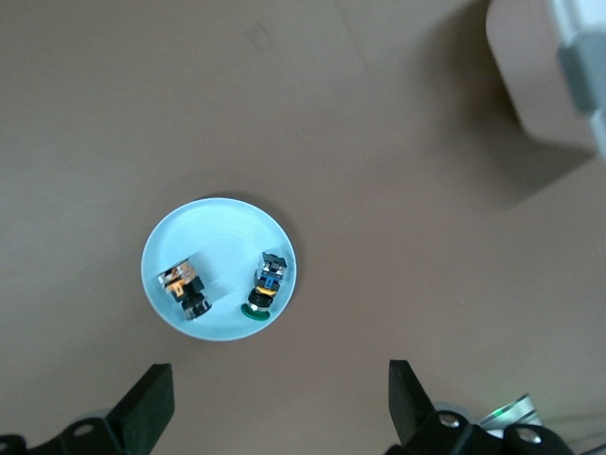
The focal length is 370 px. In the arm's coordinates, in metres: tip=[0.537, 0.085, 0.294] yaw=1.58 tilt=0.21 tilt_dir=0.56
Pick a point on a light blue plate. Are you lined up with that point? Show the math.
Light blue plate: at (223, 234)
Going straight down, the gripper lands at: (270, 220)
Error right in the image ≈ -0.058 m
Error up in the image ≈ -0.017 m
Image right, in the arm's axes = (cos(yaw), sin(yaw)) = (cos(1.58), sin(1.58)) = (-0.009, 1.000)
Image up, in the arm's axes = (-sin(yaw), cos(yaw)) = (-1.000, -0.009)
Move = error right · image right + error up · image up = -0.058 · (-0.009, 1.000) + (-0.017) · (-1.000, -0.009) = (0.018, -0.058) m
Target = tip + move = (0.537, 0.085) + (0.018, -0.058) = (0.555, 0.027) m
Length of the move = √(0.018² + (-0.058)²) = 0.061 m
Lined up (within 0.02 m)? 0.061 ≥ 0.02, so no
